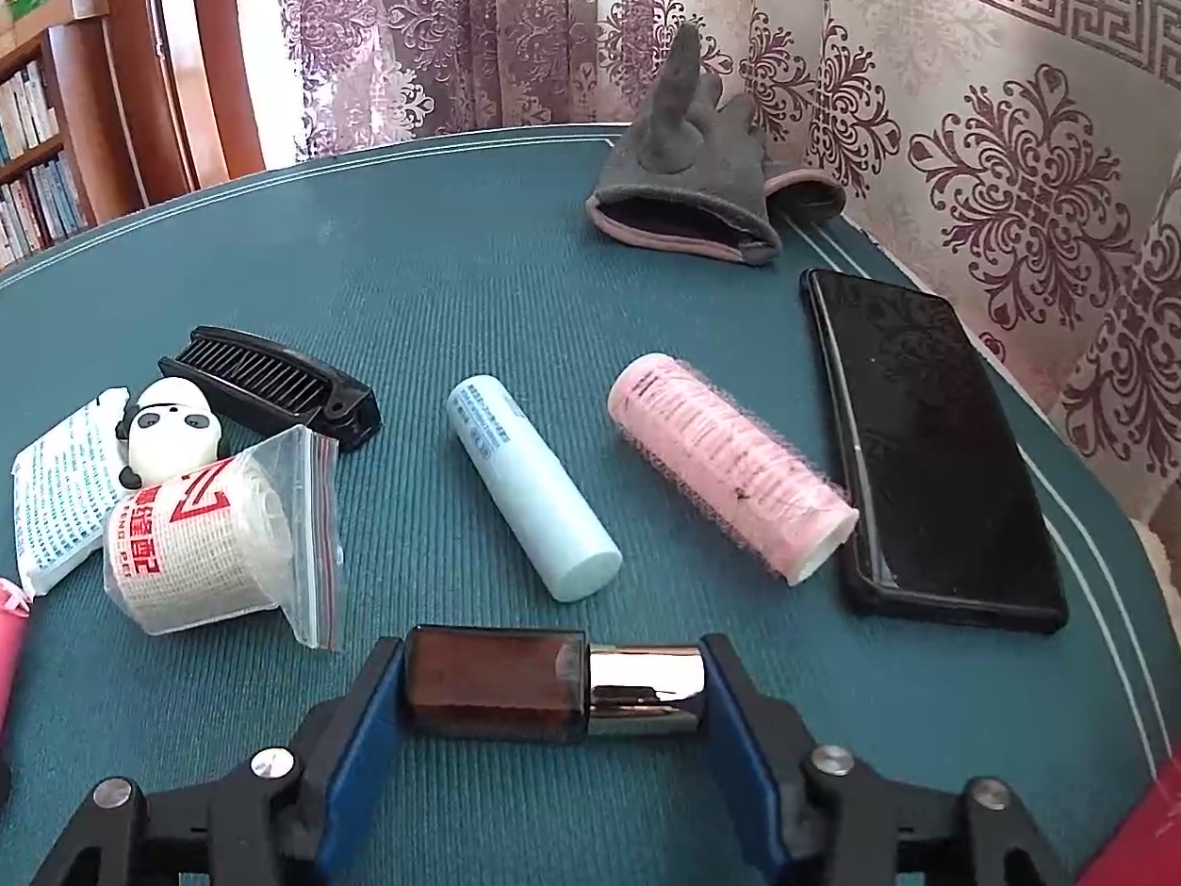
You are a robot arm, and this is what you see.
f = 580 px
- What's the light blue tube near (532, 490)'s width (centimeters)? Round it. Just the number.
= 2
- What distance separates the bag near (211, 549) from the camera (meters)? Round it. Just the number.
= 0.11
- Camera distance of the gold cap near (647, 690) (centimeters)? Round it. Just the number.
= 10
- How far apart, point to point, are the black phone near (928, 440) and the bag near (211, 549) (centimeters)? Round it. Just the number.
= 20
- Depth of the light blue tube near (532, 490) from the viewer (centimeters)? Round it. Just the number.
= 13
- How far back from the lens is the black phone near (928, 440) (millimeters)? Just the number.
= 154
